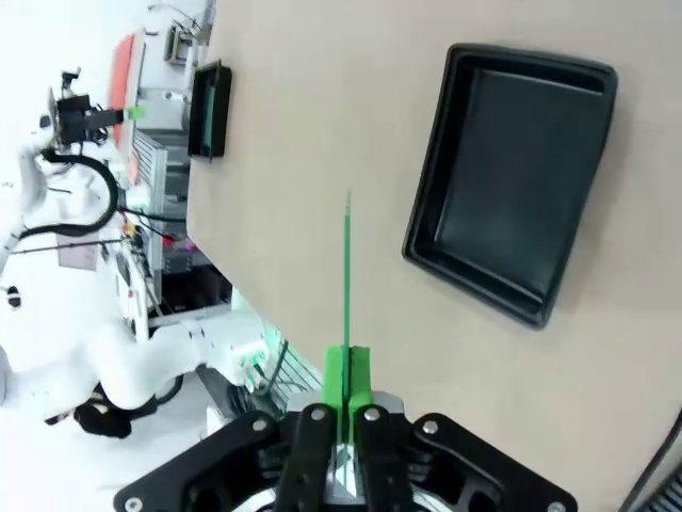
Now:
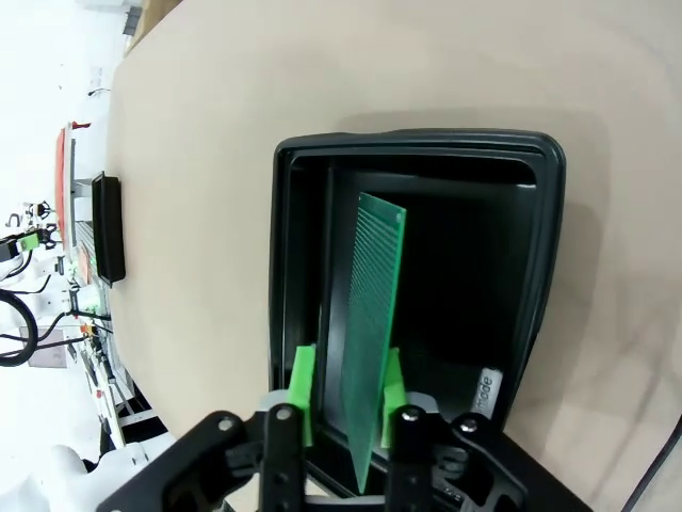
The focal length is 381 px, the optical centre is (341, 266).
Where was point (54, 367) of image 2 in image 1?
[82, 268]
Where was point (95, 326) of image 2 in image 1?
[140, 225]
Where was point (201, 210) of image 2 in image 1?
[344, 91]
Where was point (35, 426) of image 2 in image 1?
[55, 325]
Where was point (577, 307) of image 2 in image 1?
[618, 159]
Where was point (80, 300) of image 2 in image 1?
[128, 198]
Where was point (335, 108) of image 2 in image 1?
[482, 34]
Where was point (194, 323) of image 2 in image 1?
[315, 182]
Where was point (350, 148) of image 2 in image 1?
[503, 55]
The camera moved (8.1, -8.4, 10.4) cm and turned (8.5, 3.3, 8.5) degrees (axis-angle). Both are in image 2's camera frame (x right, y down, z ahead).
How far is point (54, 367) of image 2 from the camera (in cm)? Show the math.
In image 1: (82, 268)
Lens distortion: too large to triangulate
Depth by eye ≈ 231.0 cm
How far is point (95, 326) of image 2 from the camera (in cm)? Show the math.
In image 1: (140, 225)
Lens distortion: too large to triangulate
Depth by eye ≈ 157.3 cm
